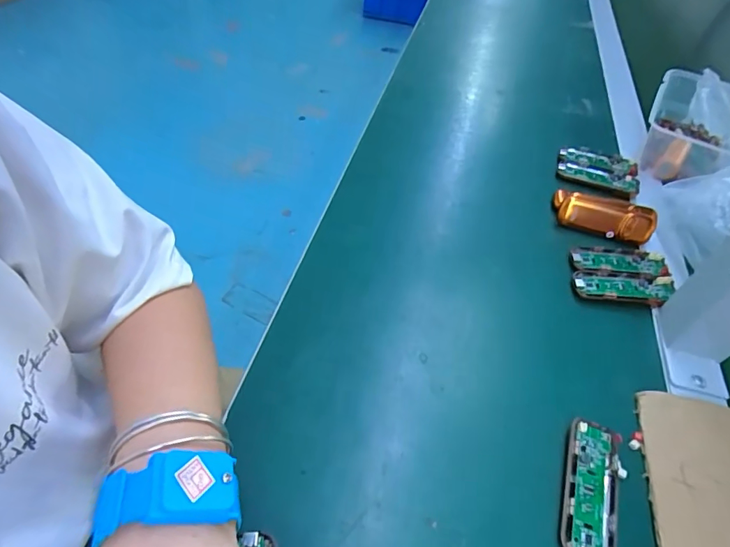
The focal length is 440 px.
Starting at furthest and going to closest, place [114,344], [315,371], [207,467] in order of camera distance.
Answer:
[315,371] → [114,344] → [207,467]

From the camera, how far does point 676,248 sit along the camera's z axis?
1.355 feet

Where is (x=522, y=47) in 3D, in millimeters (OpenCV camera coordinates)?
(239, -343, 668)

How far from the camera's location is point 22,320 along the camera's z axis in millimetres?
215

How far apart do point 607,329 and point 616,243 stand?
0.322ft

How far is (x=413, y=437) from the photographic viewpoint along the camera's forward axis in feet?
0.95

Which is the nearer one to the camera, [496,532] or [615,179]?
[496,532]

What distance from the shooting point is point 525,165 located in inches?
18.84

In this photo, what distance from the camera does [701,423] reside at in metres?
0.30

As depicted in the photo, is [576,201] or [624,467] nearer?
[624,467]

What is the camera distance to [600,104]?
588 mm

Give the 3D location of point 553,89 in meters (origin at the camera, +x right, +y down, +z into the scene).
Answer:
(0.242, -0.237, 0.568)

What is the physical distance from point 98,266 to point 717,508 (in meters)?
0.39

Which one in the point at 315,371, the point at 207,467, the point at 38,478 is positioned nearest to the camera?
the point at 207,467

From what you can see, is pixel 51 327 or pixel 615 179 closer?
pixel 51 327

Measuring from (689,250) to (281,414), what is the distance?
387mm

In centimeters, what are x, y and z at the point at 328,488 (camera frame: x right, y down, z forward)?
(-2.2, 12.9, 26.5)

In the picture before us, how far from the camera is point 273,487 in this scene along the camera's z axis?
10.33 inches

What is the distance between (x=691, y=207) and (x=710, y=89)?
319mm

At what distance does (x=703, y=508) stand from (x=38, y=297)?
1.298 ft

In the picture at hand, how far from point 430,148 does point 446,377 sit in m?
0.29

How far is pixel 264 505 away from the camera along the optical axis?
0.26 meters

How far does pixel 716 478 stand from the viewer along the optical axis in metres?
0.28
